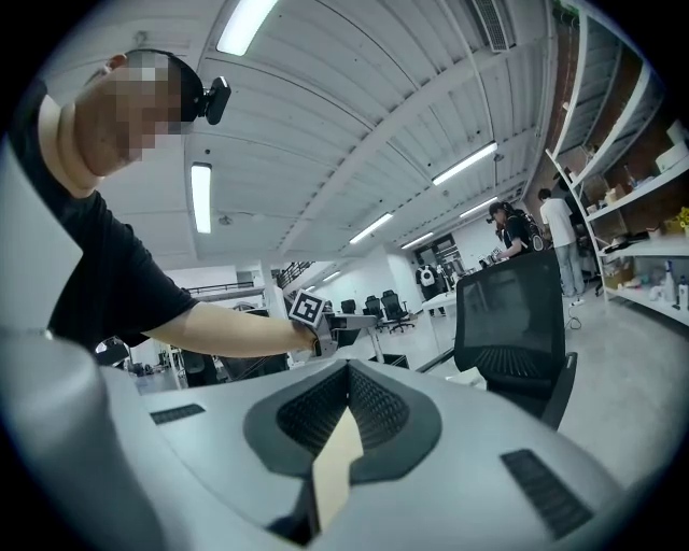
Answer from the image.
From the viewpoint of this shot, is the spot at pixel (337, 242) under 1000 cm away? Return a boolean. true
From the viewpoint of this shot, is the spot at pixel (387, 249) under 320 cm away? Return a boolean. false
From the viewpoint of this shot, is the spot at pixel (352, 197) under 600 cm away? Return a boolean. true
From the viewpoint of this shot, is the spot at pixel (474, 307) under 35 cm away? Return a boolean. false
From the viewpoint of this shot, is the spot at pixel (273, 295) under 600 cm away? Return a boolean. true
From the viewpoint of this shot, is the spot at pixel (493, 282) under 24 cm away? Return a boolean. false
